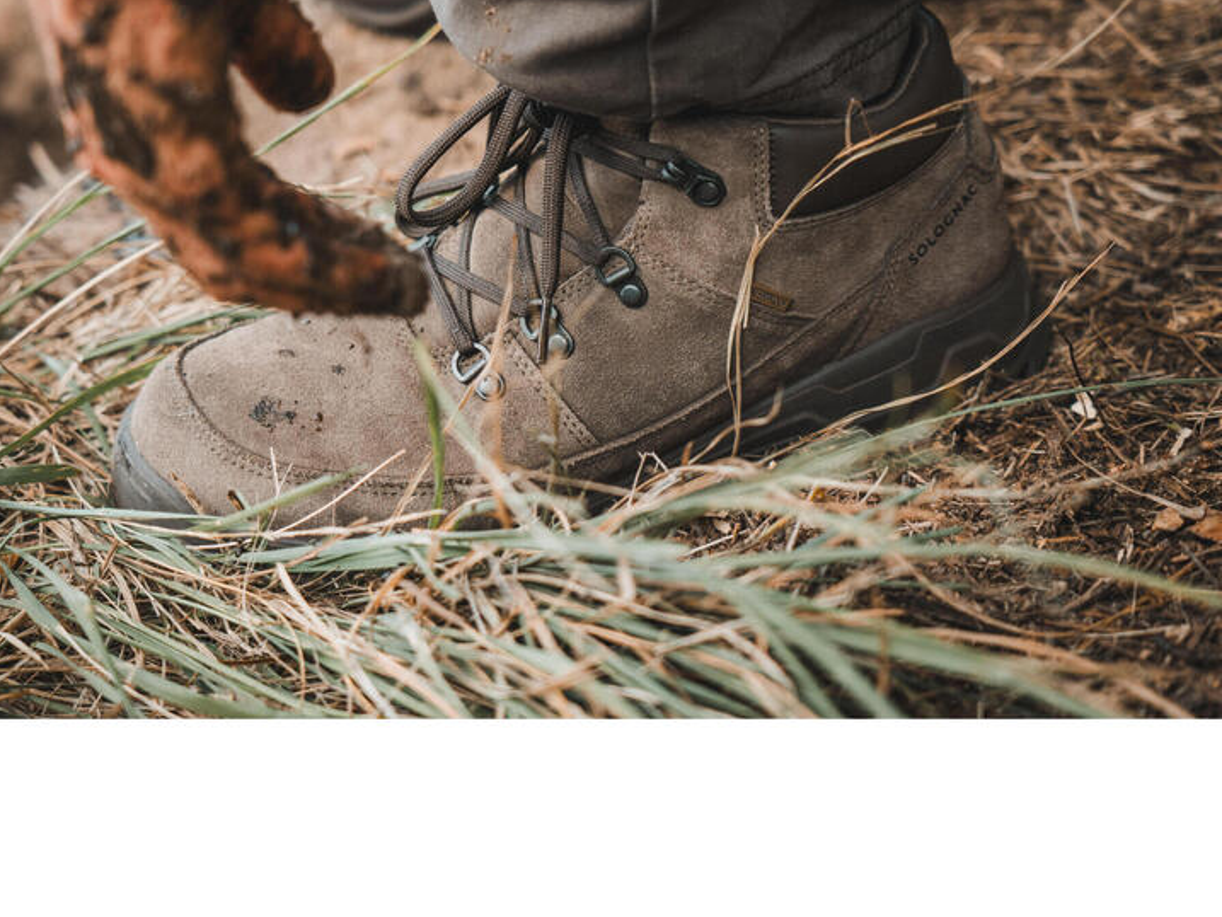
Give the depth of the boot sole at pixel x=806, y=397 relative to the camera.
48.2 cm
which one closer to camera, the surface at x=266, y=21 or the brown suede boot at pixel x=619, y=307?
The surface at x=266, y=21
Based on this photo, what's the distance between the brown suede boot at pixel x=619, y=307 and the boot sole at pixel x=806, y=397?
7.0 cm
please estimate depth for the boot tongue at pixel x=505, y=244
47.0 cm
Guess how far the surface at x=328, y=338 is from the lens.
48.2 cm
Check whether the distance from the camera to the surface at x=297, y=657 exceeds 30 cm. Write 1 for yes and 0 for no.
1
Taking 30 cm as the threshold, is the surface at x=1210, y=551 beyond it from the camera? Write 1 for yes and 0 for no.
1
